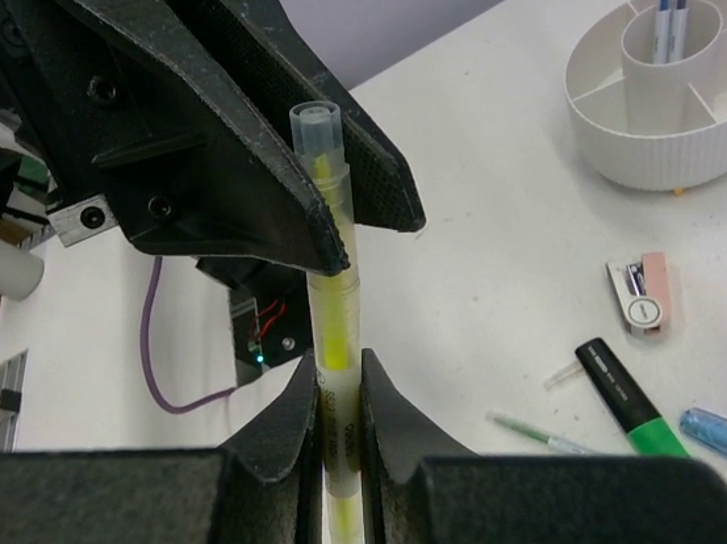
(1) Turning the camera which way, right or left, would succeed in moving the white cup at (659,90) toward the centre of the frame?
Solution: right
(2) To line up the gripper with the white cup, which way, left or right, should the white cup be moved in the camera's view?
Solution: left
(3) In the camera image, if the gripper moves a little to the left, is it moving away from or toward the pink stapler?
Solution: away from
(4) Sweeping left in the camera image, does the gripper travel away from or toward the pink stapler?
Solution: away from
